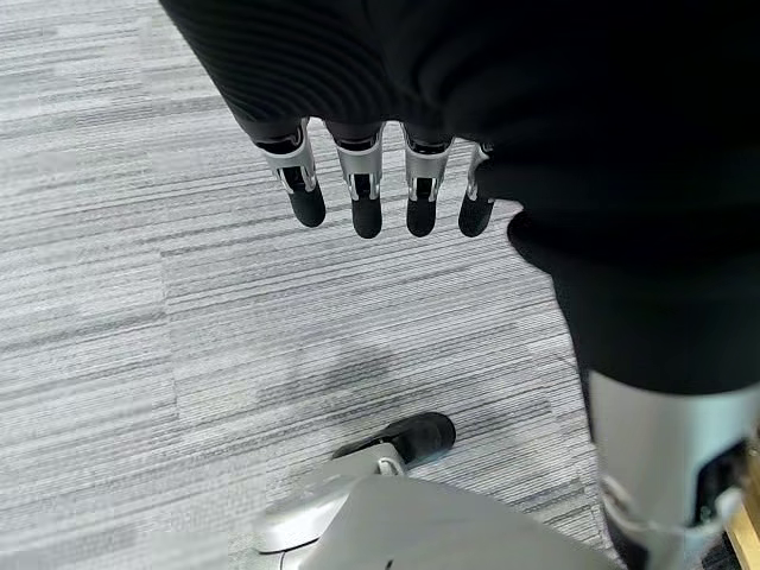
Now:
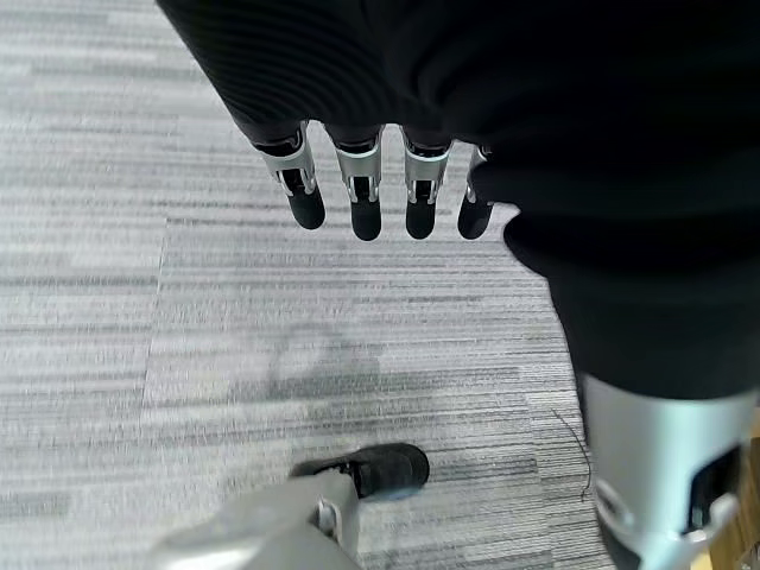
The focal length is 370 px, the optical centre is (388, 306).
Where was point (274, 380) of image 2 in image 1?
[296, 380]
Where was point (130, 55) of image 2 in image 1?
[85, 103]
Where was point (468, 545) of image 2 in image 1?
[504, 489]
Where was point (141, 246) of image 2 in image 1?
[143, 283]
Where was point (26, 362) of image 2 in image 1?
[62, 414]
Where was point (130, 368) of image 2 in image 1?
[160, 398]
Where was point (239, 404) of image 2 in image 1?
[269, 408]
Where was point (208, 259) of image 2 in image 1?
[208, 283]
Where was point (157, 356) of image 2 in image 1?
[183, 382]
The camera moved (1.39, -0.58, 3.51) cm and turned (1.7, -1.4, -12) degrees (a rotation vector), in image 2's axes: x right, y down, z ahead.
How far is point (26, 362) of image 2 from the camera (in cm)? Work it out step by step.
Match in image 1: (62, 414)
Lens distortion: small
With the camera's turn undone = (62, 414) rotated by (-1.7, 1.4, 12) degrees = (60, 355)
Parallax in x = 60 - 26 = 34 px
Pixels from centre = 60 - 388 = -328 px
Depth = (focal length · move right - pixels from centre · move ahead) / parallax = (370 · 1.39 - (-328) · 3.51) / 34 = (514.3 - (-1151.28)) / 34 = 1665.58 / 34 = 49.0 cm
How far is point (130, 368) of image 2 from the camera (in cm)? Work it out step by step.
Match in image 1: (160, 398)
Lens distortion: small
With the camera's turn undone = (160, 398) rotated by (-1.7, 1.4, 12) degrees = (156, 360)
Parallax in x = 156 - 130 = 26 px
Pixels from centre = 156 - 388 = -232 px
Depth = (focal length · move right - pixels from centre · move ahead) / parallax = (370 · 1.39 - (-232) · 3.51) / 26 = (514.3 - (-814.32)) / 26 = 1328.62 / 26 = 51.1 cm
